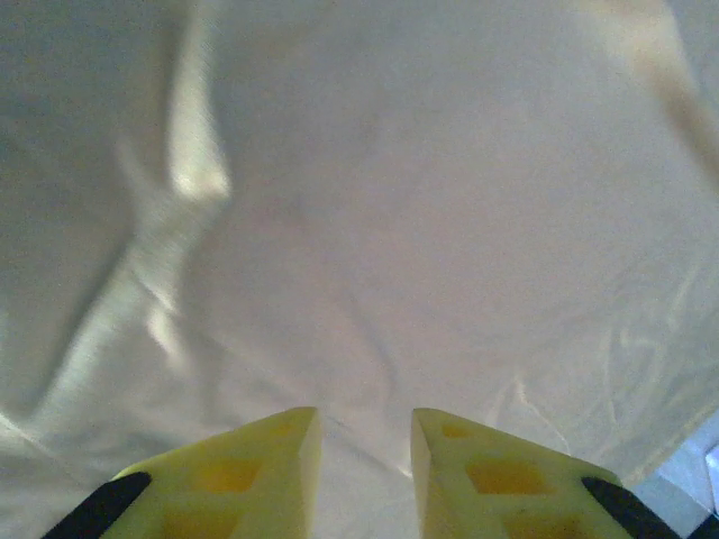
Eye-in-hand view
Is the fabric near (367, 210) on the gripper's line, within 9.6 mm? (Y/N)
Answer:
N
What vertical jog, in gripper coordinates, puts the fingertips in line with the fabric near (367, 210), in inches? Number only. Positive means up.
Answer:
0.8
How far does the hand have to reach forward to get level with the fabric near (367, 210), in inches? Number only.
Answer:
3.1
